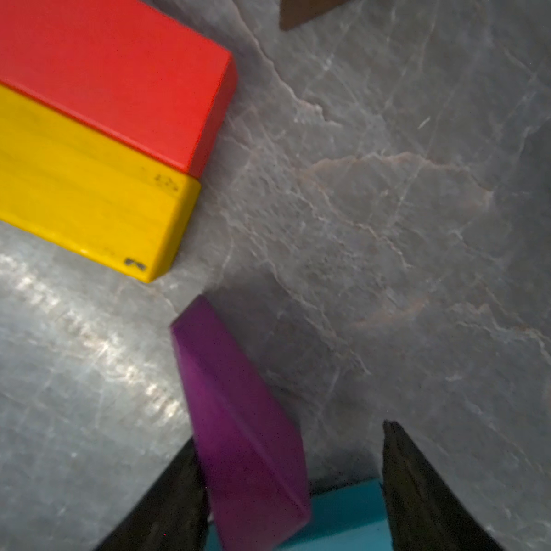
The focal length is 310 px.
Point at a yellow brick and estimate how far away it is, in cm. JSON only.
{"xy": [8, 157], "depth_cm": 7.4}
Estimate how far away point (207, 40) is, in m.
0.074
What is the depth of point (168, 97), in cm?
7.5
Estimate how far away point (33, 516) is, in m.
0.102
